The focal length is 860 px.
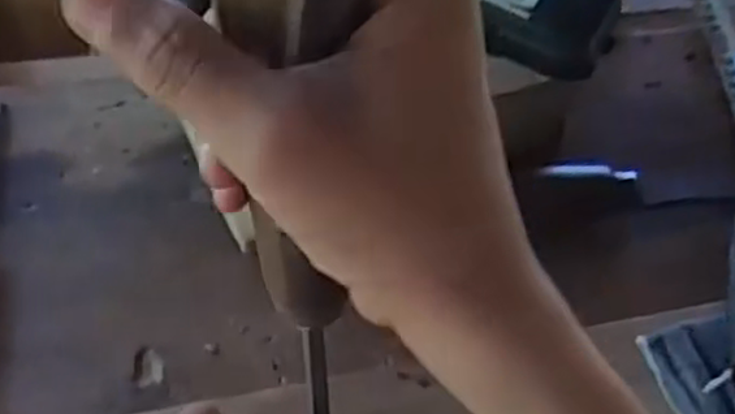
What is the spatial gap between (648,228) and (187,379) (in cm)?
25.2

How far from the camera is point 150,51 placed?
6.70 inches

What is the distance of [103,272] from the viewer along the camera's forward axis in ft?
1.500

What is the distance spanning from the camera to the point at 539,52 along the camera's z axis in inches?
17.63

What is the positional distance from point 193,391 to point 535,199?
0.214m

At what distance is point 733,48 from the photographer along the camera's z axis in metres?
0.570

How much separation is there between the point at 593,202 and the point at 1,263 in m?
0.320

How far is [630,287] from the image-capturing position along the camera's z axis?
45.9 cm

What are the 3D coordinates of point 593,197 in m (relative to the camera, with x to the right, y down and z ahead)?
(0.118, -0.003, 0.481)

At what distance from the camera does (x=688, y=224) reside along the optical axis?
47.4 centimetres

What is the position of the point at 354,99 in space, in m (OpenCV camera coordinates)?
(-0.003, -0.021, 0.177)

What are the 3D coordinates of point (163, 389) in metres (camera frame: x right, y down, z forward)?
(-0.103, 0.092, 0.418)

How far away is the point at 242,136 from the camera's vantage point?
0.557ft

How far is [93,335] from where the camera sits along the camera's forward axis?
43.1 centimetres

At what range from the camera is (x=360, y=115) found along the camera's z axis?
17.6 cm

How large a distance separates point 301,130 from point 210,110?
1.9 centimetres

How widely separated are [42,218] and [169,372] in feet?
0.426
